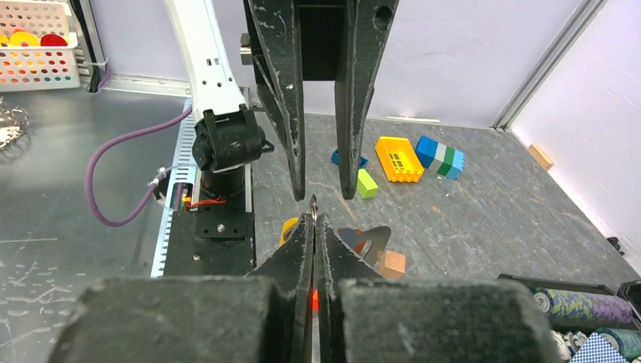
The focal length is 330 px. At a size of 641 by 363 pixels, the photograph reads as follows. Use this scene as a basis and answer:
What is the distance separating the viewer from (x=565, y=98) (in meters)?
0.77

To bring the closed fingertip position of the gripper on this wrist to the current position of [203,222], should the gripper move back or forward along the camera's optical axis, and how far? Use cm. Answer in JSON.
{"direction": "forward", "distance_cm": 31.8}

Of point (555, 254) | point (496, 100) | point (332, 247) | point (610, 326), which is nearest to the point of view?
point (332, 247)

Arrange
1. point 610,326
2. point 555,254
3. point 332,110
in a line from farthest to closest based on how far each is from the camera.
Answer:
point 332,110 → point 555,254 → point 610,326

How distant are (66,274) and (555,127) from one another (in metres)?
1.00

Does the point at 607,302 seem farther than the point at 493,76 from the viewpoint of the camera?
No

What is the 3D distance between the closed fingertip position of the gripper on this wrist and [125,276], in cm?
35.7

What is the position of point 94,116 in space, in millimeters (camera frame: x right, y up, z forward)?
(-400, 117, 576)

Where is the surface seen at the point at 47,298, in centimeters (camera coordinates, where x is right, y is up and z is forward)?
(-30.5, -13.0, 36.3)

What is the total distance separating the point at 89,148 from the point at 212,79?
27.4 centimetres

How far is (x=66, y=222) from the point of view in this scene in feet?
1.41

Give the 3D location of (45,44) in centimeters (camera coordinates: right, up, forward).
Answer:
(-47.7, 24.2, 56.6)

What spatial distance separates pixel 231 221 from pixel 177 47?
1.321 ft

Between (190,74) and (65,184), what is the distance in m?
0.25

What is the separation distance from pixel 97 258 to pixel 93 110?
1.038ft

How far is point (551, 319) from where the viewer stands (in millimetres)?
425

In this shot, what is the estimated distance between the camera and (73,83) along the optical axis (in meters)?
0.61

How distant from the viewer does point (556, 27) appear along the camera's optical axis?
0.75 m

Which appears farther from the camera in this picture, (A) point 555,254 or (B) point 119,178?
(A) point 555,254

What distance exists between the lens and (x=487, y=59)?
2.576 feet

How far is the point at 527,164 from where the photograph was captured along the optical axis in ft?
2.57

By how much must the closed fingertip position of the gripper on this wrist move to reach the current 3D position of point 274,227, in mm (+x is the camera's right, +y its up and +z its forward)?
(-66, -52, 351)

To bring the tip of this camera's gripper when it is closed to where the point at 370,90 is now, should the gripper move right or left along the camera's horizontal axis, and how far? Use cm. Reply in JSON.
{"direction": "right", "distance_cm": 2.5}

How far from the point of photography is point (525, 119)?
87.6 centimetres

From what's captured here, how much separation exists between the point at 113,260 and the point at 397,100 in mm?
699

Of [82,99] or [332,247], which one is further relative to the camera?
[82,99]

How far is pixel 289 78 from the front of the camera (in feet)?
0.46
